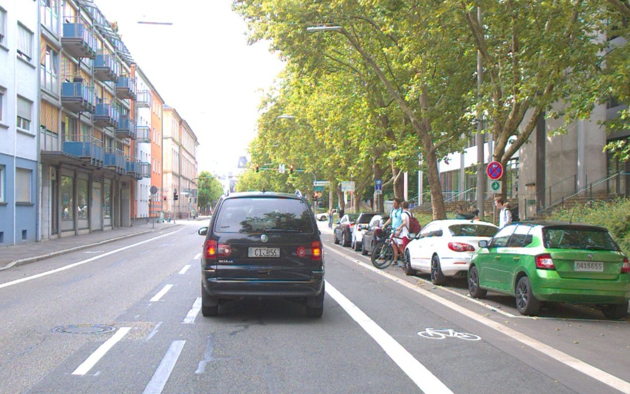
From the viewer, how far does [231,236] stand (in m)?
10.5

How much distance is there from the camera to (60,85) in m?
38.7

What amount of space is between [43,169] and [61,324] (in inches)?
1087

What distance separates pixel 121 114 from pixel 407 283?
4448 centimetres

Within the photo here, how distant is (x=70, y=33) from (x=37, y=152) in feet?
25.1

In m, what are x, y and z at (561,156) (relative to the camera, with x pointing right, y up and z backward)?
(13.03, 2.05, -43.47)

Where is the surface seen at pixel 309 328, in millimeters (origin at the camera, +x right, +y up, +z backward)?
(-73, -1615, -10345)

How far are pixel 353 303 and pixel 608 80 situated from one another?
30.0ft

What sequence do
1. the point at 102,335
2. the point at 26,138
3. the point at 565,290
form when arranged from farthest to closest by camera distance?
the point at 26,138
the point at 565,290
the point at 102,335

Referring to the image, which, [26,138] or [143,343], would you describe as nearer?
[143,343]

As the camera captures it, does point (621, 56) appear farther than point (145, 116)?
No

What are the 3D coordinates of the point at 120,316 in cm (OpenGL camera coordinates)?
(-273, -159, -1110)

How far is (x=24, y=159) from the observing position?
3220 centimetres

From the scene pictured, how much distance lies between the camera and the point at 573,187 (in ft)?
142

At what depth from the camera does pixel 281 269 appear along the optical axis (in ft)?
34.5

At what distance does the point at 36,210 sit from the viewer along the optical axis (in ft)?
111

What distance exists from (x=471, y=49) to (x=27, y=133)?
18.7 metres

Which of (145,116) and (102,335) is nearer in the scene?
(102,335)

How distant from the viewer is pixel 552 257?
12691 mm

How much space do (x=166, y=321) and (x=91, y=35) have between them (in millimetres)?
33387

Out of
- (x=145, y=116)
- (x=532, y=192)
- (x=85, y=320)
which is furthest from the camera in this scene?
(x=145, y=116)

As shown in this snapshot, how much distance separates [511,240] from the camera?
556 inches

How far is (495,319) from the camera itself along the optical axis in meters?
12.1
